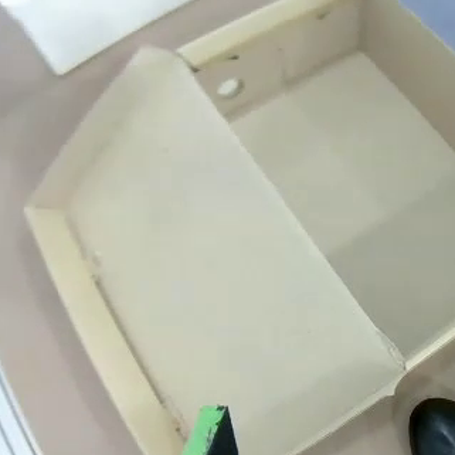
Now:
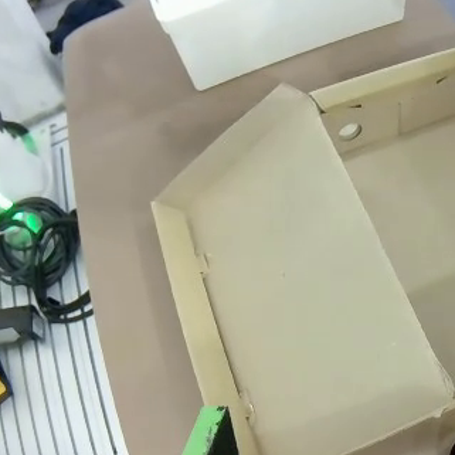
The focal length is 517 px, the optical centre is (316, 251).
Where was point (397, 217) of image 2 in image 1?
[298, 174]
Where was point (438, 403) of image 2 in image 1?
[388, 377]
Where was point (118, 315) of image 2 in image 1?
[15, 341]
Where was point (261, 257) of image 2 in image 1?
[154, 246]
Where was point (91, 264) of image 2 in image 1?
out of view
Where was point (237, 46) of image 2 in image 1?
[95, 18]
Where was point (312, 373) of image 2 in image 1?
[236, 369]
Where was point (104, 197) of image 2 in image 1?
out of view
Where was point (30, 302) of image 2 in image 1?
out of view
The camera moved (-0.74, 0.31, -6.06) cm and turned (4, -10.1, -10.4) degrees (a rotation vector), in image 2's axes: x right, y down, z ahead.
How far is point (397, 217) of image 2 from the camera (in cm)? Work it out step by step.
Same point in image 1: (298, 174)
Lens distortion: small
Without the rotation = (298, 174) rotated by (-4, 10.1, 10.4) degrees = (400, 216)
Parallax in x = 400 − 397 = 3 px, too small to triangulate
Depth ≈ 55.3 cm
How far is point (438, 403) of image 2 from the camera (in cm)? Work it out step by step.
Same point in image 1: (388, 377)
Lens distortion: too large to triangulate
Depth ≈ 35.8 cm
